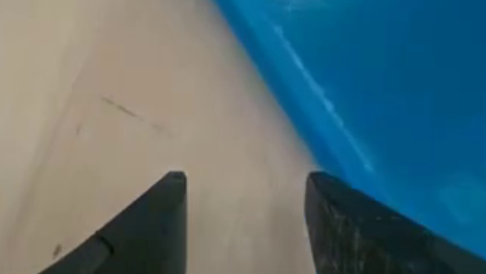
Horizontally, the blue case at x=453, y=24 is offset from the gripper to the right.
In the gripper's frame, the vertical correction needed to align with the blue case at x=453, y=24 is 3.2 cm up.
